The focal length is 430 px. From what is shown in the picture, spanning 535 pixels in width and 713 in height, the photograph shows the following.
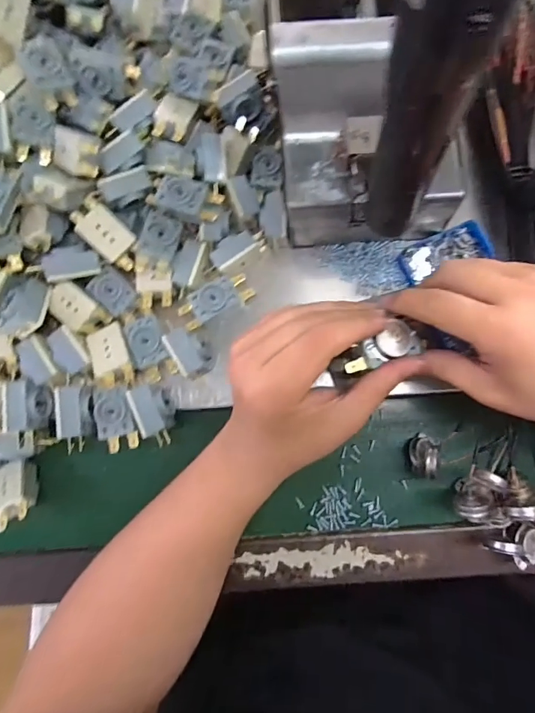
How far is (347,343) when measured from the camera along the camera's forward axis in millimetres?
233

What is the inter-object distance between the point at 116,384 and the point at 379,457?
21.3cm

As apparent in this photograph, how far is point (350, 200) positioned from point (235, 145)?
0.412ft

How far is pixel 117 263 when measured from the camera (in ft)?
1.17

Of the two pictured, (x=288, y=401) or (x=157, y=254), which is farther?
(x=157, y=254)

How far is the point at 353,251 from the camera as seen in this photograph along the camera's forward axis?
0.35 metres

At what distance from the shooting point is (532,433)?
30.8 centimetres

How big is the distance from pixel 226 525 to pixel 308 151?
260 mm

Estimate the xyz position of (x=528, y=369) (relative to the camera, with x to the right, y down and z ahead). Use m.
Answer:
(0.138, 0.007, 0.211)

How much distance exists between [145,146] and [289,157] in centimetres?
13.3

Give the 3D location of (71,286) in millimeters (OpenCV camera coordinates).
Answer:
(-150, -57, 358)

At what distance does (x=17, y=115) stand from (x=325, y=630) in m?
0.44

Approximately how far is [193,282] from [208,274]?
0.01 m

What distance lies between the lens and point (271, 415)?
0.24 m

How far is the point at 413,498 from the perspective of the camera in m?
0.34

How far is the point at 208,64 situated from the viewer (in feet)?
1.17

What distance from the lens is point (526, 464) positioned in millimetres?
311

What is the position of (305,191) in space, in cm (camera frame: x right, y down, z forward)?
(2.7, -11.3, 28.2)

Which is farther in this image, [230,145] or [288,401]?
[230,145]

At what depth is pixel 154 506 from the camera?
326 millimetres
